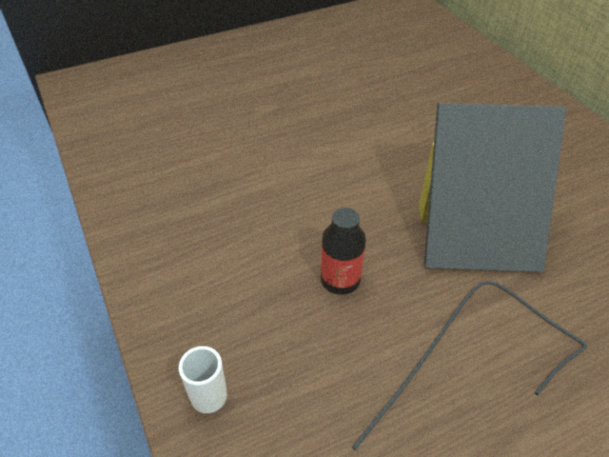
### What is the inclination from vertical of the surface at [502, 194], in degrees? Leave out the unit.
34

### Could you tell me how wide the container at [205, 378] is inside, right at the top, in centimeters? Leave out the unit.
3

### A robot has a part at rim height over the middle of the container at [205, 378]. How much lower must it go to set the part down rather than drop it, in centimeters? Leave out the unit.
6

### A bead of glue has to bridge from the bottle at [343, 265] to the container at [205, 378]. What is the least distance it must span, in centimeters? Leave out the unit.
17

